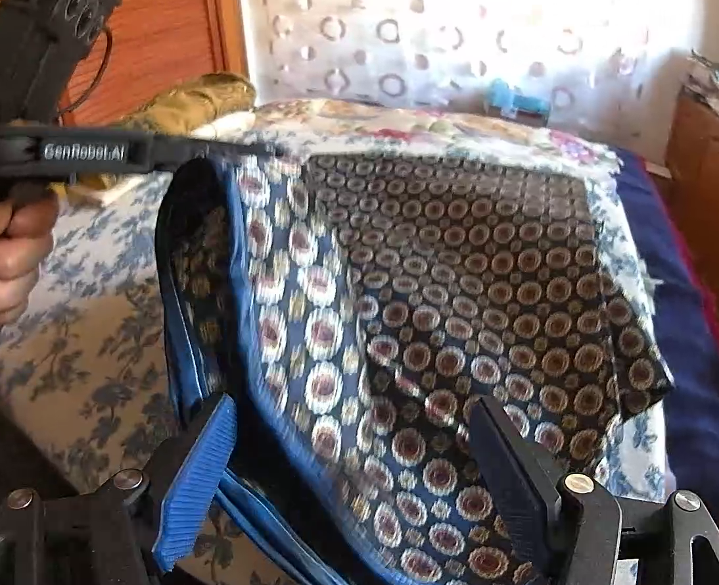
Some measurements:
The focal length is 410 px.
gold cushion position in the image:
(193, 101)
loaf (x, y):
no loaf visible
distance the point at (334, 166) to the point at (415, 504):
30.7 cm
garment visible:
yes
